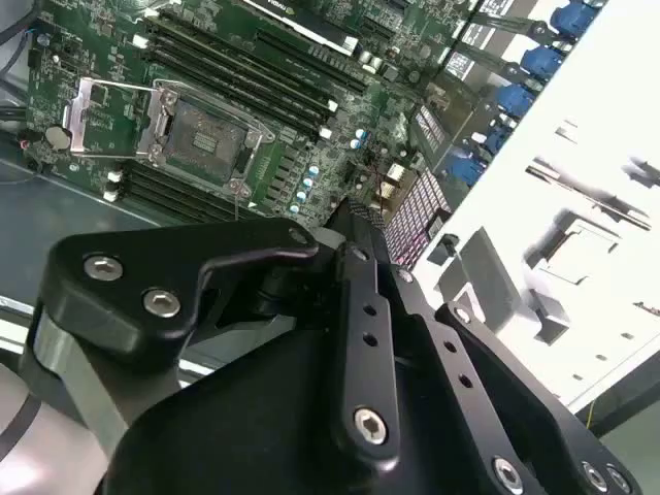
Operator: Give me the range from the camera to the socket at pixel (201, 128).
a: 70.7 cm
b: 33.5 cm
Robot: b: 33.5 cm
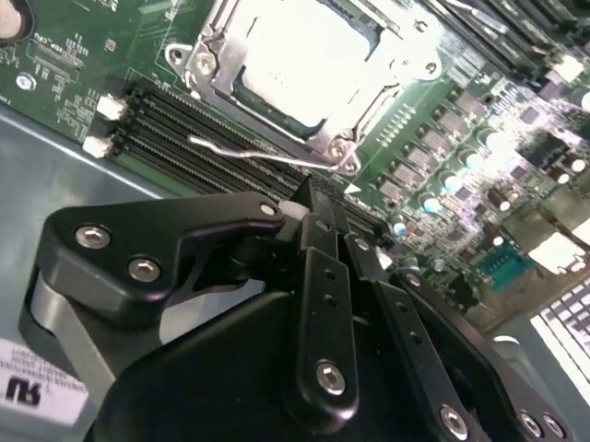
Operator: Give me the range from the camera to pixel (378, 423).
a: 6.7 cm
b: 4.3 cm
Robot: a: 6.7 cm
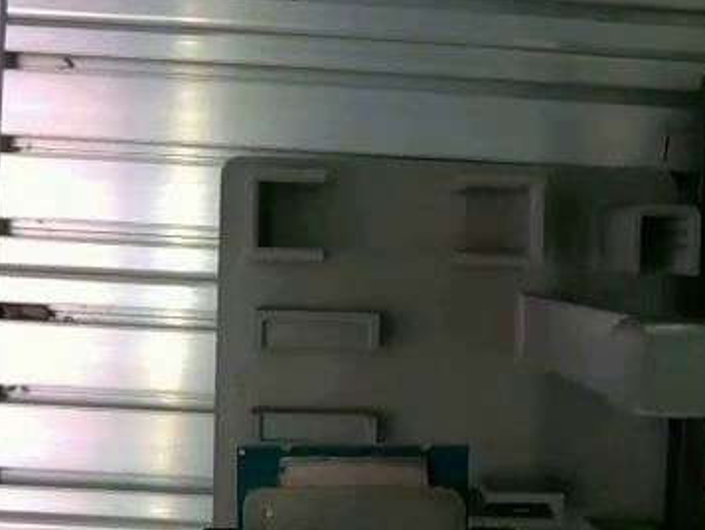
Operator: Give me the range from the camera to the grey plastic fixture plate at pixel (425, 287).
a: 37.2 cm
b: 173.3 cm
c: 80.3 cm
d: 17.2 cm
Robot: a: 37.2 cm
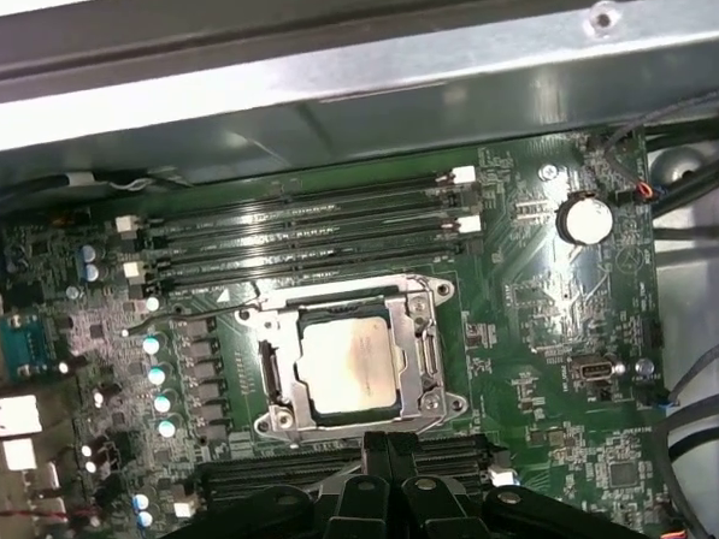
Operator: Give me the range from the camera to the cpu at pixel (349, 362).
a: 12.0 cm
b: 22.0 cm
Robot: b: 22.0 cm
